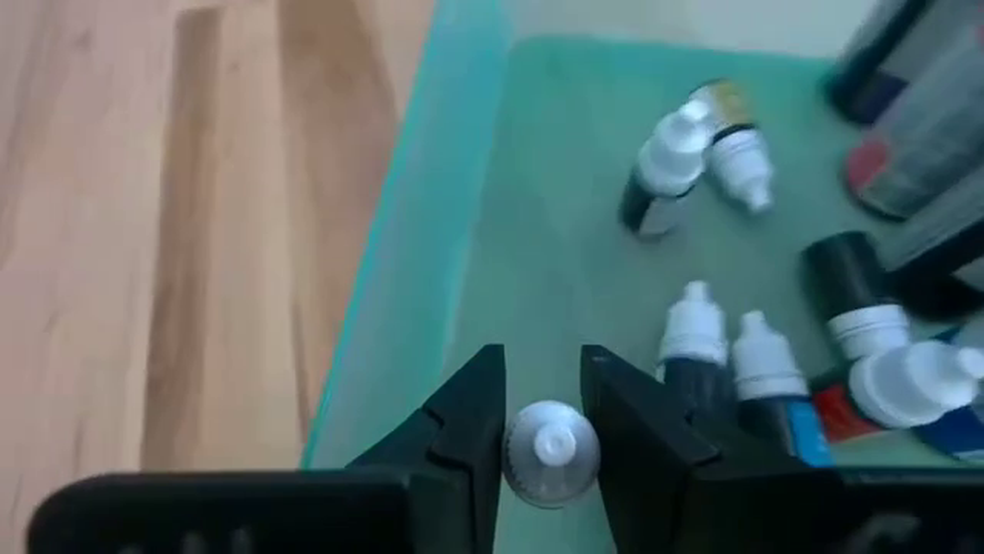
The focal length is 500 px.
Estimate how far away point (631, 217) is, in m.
0.17
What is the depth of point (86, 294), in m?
0.16
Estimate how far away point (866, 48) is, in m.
0.17
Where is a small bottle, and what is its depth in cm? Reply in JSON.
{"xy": [668, 170], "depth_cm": 14.3}
